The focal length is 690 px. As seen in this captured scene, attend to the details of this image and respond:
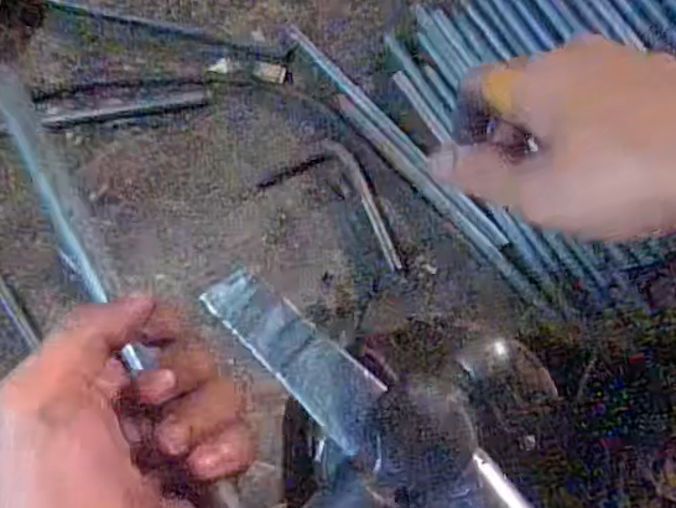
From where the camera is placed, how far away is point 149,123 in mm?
790

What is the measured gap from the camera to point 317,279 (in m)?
0.742

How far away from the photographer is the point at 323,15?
778mm

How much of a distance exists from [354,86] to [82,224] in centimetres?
33.9

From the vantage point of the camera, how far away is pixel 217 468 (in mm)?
252

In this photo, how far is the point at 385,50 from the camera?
2.500ft

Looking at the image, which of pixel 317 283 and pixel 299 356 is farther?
pixel 317 283

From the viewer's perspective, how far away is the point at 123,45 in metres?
0.804

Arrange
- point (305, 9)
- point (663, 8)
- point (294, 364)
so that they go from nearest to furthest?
point (294, 364) < point (663, 8) < point (305, 9)

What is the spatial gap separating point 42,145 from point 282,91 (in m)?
0.280

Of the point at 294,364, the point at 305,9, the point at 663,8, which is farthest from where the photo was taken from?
the point at 305,9

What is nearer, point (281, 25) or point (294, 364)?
point (294, 364)

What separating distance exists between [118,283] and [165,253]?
5.9 centimetres

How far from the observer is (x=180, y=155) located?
77.8 centimetres

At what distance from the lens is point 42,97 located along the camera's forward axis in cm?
79.1

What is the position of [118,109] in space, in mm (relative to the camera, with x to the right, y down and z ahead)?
(-254, -167, 795)

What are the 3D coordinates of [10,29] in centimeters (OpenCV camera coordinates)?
(-37.4, -25.7, 78.7)

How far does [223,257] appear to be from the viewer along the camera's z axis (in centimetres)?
75.4

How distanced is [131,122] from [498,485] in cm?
60.6

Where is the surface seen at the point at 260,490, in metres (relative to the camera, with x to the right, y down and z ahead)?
(-0.061, 0.186, 0.542)

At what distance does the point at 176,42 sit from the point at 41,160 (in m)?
0.205

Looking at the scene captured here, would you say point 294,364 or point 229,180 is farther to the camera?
point 229,180

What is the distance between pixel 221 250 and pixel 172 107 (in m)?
0.179
